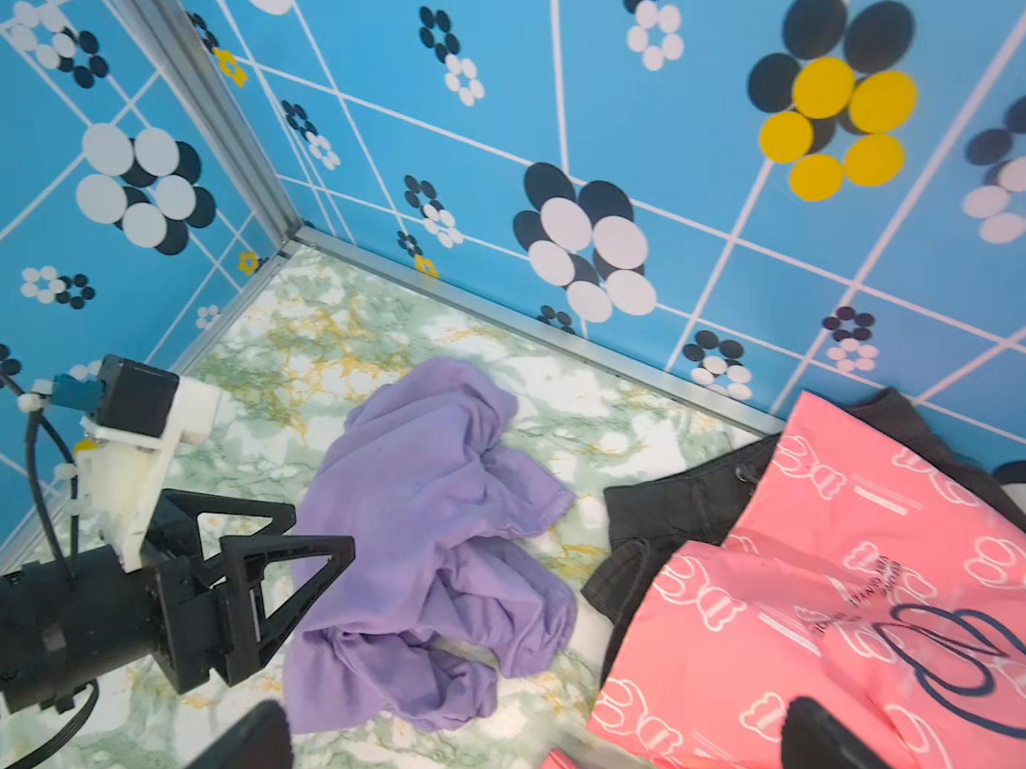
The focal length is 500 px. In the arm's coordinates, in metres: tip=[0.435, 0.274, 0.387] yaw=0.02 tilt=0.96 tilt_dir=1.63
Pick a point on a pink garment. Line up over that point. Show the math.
Pink garment: pixel (866, 625)
Where the gripper would land: (551, 728)
Gap right in the image ≈ 0.224 m
Gap up in the image ≈ 0.059 m
Image right, in the arm's axes = (cos(yaw), sin(yaw)) = (cos(0.02), sin(0.02)) = (1.000, 0.020)
Image up, in the arm's axes = (-sin(yaw), cos(yaw)) = (-0.020, 1.000)
Move = gap right × image right + gap up × image up = 0.224 × (1.000, 0.020) + 0.059 × (-0.020, 1.000) = (0.223, 0.063) m
New position = tip + move = (0.435, 0.274) + (0.223, 0.063) = (0.658, 0.337) m
Distance to move = √(0.223² + 0.063²) = 0.232 m
Lined up to begin with (within 0.02 m)? 0.232 ≥ 0.02, so no
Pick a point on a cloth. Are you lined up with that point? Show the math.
Cloth: pixel (433, 546)
Where the gripper would land: (551, 728)
Gap right in the image ≈ -0.094 m
Gap up in the image ≈ 0.129 m
Image right, in the arm's axes = (cos(yaw), sin(yaw)) = (cos(0.02), sin(0.02)) = (1.000, 0.020)
Image up, in the arm's axes = (-sin(yaw), cos(yaw)) = (-0.020, 1.000)
Move = gap right × image right + gap up × image up = -0.094 × (1.000, 0.020) + 0.129 × (-0.020, 1.000) = (-0.097, 0.127) m
New position = tip + move = (0.435, 0.274) + (-0.097, 0.127) = (0.338, 0.401) m
Distance to move = √((-0.097)² + 0.127²) = 0.160 m
Lined up (within 0.02 m)? 0.160 ≥ 0.02, so no
